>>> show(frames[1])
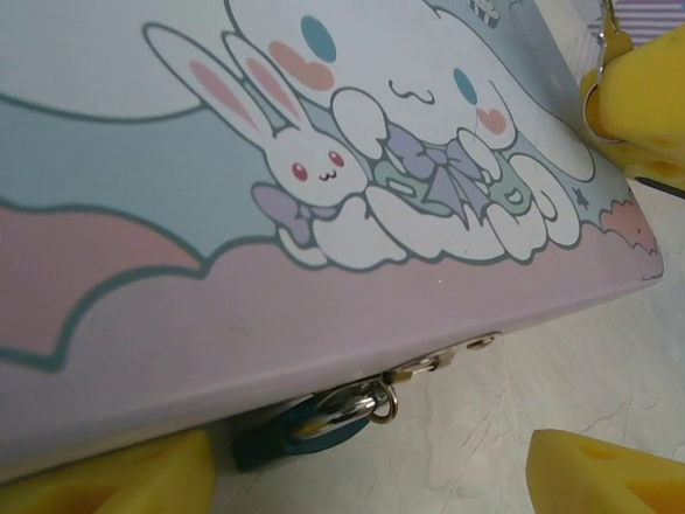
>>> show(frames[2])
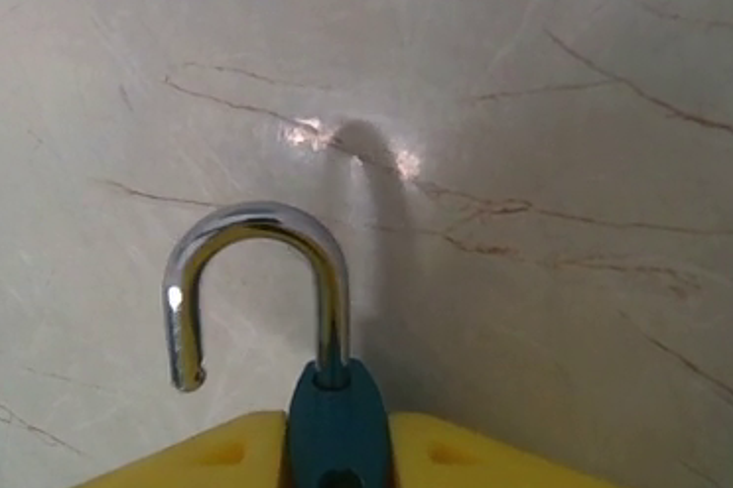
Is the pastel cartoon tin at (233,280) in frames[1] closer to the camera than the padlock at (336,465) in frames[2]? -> yes
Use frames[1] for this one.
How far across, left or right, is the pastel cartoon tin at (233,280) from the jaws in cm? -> left: 1.3 centimetres
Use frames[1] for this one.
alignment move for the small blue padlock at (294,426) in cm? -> left: 1.5 centimetres, up: 0.6 centimetres
